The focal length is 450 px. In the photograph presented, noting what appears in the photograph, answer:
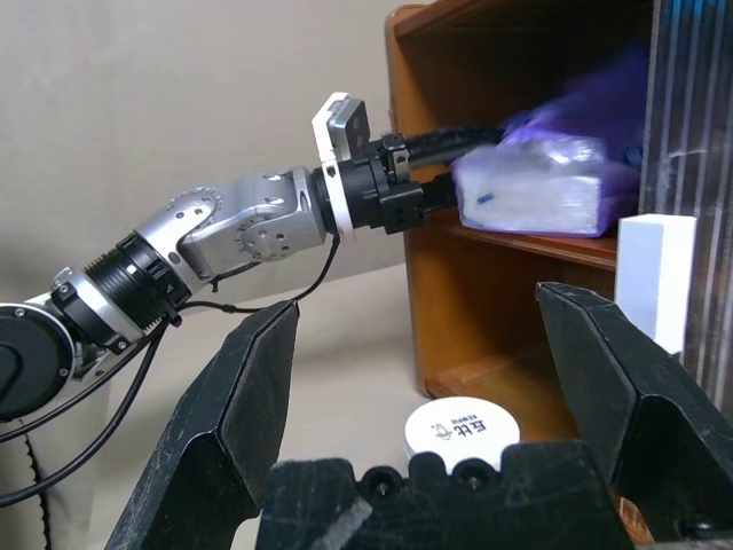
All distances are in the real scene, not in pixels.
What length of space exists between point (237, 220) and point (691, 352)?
0.813 feet

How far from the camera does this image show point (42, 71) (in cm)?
78.9

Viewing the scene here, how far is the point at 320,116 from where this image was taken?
0.29 metres

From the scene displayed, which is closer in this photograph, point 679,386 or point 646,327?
point 679,386

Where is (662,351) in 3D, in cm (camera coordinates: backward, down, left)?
(-7.3, 1.3, -5.0)

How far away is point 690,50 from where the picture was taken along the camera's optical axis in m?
0.17

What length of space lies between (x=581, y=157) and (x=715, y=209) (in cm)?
9.5

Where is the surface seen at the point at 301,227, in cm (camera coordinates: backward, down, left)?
(-29.2, -3.1, 3.9)

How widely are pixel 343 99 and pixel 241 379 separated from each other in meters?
0.27

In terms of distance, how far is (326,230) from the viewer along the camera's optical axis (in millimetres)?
306

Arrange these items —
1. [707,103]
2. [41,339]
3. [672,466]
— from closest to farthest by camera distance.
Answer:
[672,466]
[707,103]
[41,339]

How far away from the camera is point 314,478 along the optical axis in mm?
61

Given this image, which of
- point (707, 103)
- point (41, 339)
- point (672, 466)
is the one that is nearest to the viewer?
point (672, 466)

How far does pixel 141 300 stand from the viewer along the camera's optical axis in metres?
0.28

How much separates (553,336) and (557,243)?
0.17 meters

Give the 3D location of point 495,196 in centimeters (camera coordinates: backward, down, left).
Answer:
(-28.5, -5.0, -8.5)

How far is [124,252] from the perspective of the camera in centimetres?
28.1

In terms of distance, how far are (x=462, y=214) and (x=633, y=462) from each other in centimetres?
24.7

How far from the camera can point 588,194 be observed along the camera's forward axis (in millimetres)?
254

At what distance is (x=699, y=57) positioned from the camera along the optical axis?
6.55 inches

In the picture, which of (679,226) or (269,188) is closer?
(679,226)

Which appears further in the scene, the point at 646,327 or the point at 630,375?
the point at 646,327

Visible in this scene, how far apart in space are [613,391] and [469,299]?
1.071ft
